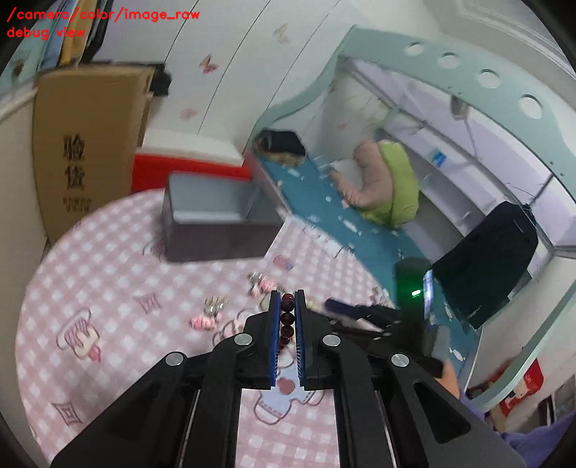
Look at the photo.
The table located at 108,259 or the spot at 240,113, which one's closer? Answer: table located at 108,259
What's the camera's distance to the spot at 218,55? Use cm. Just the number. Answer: 95.3
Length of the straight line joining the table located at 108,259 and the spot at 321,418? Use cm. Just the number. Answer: 29.6
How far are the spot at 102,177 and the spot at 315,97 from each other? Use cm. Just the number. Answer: 148.6
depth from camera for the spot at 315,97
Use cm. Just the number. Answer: 142.0
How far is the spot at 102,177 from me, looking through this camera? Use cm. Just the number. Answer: 59.1
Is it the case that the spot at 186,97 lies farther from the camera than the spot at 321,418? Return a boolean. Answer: True
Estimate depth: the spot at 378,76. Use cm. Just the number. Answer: 139.3
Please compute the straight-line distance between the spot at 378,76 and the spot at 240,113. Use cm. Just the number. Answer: 120.5
